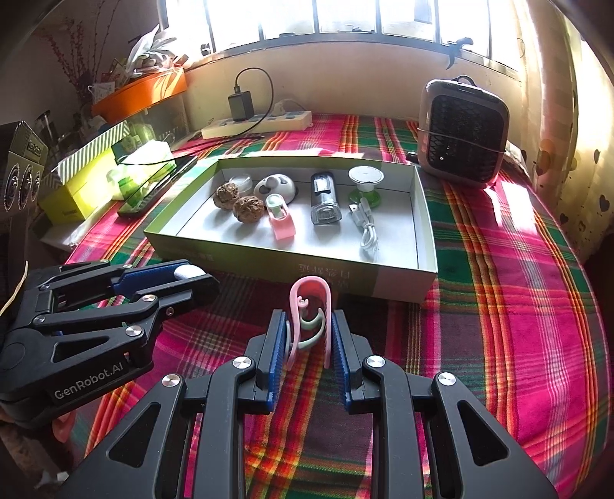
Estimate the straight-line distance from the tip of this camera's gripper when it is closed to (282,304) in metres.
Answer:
0.041

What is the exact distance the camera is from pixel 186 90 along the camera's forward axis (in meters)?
0.460

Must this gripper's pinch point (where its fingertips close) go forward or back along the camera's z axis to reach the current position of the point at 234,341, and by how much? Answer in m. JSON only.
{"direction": "forward", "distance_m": 0.020}

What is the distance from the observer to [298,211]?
0.765 feet

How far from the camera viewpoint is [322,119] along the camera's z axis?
47.0 centimetres

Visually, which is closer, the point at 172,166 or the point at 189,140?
the point at 172,166

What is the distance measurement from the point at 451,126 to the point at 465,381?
0.854ft

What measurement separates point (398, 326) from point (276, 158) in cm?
21.8

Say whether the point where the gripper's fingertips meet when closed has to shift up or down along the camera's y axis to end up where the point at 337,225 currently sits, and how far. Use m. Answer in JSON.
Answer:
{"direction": "up", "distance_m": 0.066}

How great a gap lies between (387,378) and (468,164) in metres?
0.278

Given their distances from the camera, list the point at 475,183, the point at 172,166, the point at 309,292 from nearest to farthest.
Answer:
1. the point at 309,292
2. the point at 475,183
3. the point at 172,166

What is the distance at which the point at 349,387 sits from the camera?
71 mm

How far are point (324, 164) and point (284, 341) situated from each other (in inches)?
7.98

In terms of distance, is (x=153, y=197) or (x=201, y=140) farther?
(x=201, y=140)

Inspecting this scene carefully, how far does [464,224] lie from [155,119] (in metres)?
0.664

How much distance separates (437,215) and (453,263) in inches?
2.64

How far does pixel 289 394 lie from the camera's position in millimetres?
123

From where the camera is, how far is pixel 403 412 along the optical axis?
0.053 metres

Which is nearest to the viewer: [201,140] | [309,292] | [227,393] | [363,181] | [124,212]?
[227,393]

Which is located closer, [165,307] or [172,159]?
[165,307]

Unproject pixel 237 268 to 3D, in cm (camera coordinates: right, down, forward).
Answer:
(-5.2, 0.9, 17.8)

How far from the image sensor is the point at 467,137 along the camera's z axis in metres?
0.202

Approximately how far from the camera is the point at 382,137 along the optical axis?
1.237 feet

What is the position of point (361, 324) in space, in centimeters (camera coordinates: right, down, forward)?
(3.7, 4.4, 15.1)

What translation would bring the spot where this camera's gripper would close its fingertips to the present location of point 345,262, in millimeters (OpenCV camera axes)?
(23, -34, 11)

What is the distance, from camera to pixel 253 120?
435 mm

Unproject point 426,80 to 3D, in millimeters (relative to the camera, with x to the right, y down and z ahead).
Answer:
(275, -400, 368)
